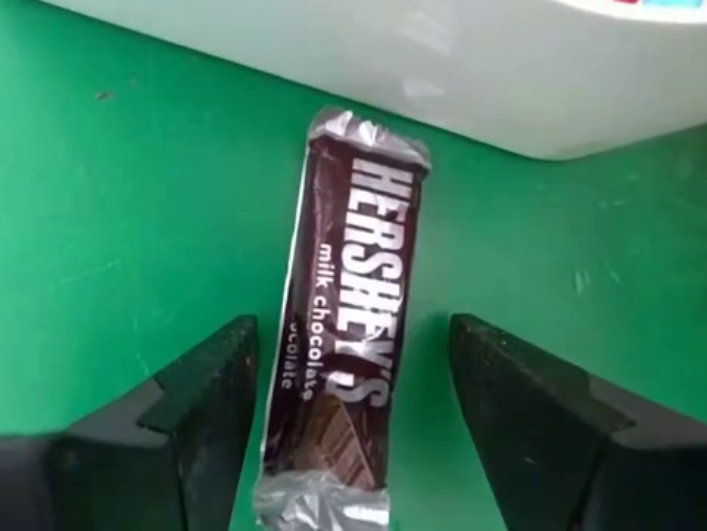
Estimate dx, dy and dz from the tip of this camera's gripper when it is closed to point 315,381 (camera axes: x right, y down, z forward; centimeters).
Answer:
(-0.6, 0.4, -1.4)

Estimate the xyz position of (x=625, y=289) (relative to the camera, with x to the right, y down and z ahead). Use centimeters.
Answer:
(6.5, 0.6, 12.3)

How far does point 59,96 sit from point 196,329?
0.064m

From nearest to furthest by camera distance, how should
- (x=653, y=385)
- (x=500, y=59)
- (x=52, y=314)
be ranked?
(x=500, y=59)
(x=52, y=314)
(x=653, y=385)

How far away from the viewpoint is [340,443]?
0.318ft

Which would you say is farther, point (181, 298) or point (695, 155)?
point (695, 155)

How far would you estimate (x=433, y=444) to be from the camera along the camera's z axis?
11.2 cm

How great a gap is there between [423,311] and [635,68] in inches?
2.41

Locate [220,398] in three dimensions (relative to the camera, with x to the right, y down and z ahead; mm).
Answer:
(-22, 22, 78)

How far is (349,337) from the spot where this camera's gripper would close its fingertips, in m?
0.013

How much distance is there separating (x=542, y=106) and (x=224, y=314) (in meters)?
0.078

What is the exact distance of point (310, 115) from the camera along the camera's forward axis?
0.375ft

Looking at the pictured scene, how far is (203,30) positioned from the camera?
0.317 feet

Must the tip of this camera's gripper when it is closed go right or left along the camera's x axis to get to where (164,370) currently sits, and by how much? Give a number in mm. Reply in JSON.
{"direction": "left", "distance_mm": 29}

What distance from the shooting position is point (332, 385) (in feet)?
0.315

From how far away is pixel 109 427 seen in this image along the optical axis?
57 millimetres

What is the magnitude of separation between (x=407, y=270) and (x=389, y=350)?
17 millimetres

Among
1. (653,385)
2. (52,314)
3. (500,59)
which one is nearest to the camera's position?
(500,59)

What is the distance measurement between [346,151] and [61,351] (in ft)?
0.254

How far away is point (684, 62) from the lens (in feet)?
0.233

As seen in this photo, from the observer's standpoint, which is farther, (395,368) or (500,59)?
(395,368)

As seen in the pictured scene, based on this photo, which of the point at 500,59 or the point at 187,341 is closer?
the point at 500,59

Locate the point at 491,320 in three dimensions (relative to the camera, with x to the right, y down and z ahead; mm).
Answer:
(32, 13, 117)

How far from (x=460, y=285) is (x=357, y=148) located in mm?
41

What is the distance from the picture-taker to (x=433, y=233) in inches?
4.56

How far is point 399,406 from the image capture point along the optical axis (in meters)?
0.112

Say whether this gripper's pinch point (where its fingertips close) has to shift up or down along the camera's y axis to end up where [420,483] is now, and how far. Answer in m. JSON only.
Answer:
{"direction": "down", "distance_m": 0.031}
